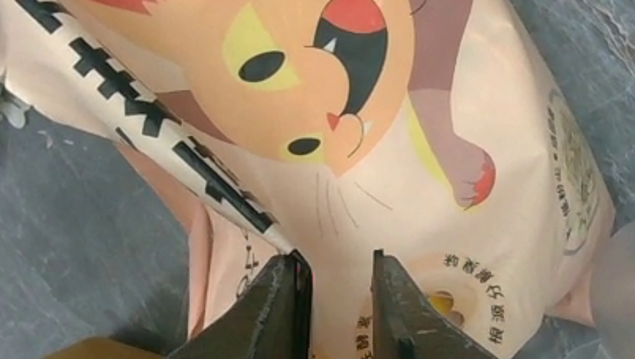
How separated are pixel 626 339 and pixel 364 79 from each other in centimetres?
16.3

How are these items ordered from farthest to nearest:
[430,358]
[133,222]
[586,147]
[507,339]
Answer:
1. [133,222]
2. [586,147]
3. [507,339]
4. [430,358]

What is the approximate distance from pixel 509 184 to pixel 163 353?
298mm

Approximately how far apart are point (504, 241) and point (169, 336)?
0.280 meters

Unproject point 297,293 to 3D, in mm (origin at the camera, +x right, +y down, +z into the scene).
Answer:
(-4, 24, 143)

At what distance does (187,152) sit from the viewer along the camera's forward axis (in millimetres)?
153

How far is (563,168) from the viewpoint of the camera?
0.196 meters

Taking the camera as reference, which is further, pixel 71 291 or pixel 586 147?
pixel 71 291

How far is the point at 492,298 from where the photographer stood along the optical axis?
0.581 ft

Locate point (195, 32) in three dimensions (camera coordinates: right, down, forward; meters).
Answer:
(-0.032, -0.039, 0.182)

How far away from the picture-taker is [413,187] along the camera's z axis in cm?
17.9

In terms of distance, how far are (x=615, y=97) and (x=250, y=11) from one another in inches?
5.30

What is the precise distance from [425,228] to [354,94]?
4.0cm

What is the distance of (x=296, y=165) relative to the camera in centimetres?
17.8

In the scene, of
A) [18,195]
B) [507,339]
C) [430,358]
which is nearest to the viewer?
[430,358]

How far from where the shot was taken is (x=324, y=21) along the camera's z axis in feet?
0.595

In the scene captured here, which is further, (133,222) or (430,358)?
(133,222)

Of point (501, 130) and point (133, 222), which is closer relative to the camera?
point (501, 130)

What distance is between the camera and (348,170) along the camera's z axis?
7.01 inches

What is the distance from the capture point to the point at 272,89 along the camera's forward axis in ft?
0.594

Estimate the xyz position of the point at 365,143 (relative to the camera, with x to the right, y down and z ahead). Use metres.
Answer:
(0.013, -0.009, 0.179)

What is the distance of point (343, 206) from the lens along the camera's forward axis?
177mm
